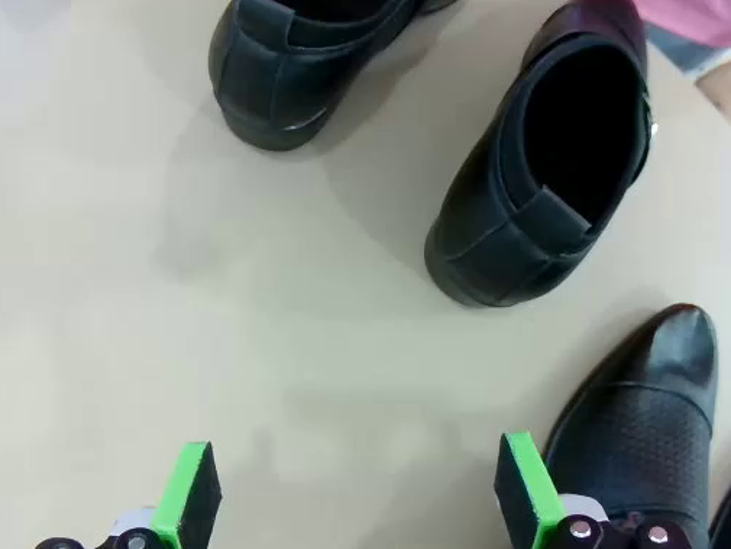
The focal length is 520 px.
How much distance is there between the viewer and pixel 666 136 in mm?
336

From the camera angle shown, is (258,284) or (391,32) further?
(258,284)

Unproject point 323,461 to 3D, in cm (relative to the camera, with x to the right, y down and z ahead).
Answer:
(-2.1, 9.4, 25.3)

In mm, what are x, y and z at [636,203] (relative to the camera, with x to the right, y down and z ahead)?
(181, -49, 318)

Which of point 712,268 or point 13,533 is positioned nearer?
point 13,533

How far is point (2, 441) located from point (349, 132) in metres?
0.26

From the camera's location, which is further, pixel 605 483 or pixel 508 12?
pixel 508 12

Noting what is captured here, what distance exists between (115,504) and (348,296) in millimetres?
164

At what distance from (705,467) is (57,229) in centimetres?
38.6

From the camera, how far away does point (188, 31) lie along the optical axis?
0.28m

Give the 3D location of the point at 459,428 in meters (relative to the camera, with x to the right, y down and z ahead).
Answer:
(0.050, 0.081, 0.268)

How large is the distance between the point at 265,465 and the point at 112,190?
0.546ft

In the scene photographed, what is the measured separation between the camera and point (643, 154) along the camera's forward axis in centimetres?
24.3

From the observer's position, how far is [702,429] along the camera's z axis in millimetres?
256

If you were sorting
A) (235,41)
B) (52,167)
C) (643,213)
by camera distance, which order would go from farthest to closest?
(643,213) > (52,167) > (235,41)

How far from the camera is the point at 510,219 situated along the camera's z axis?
0.21m

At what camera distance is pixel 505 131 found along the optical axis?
0.693 feet

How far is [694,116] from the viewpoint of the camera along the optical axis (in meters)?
0.35

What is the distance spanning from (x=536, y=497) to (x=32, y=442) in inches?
9.69

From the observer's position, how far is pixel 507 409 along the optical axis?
0.28m

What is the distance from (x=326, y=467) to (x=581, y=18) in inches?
10.93

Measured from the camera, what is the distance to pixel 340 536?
9.70 inches

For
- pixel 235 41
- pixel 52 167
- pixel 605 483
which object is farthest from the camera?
pixel 52 167
